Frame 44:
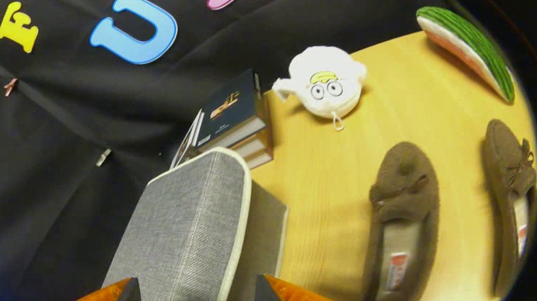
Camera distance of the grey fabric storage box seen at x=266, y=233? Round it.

32 centimeters

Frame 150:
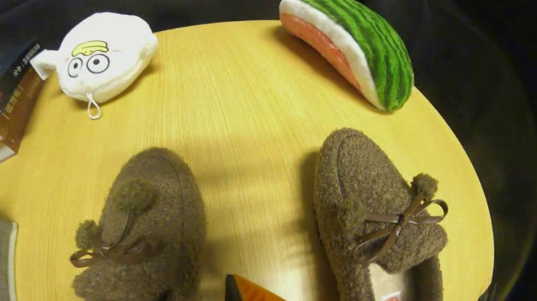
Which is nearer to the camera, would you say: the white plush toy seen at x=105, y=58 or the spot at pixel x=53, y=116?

The white plush toy seen at x=105, y=58

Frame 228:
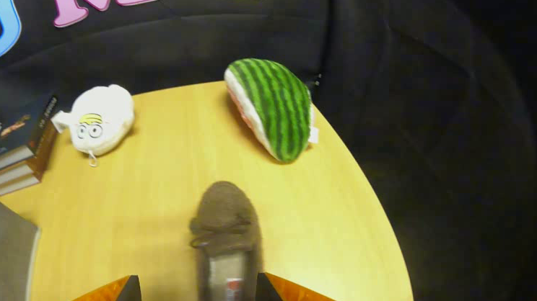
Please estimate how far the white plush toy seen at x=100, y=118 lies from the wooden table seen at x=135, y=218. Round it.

25 centimeters

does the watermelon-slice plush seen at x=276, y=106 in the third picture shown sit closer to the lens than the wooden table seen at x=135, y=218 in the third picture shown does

No

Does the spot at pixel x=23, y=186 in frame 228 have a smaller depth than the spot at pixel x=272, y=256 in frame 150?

No

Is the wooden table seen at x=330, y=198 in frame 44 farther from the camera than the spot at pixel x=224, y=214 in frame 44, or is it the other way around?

The wooden table seen at x=330, y=198 in frame 44

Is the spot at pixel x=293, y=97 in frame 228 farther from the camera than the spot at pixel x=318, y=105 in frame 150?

Yes

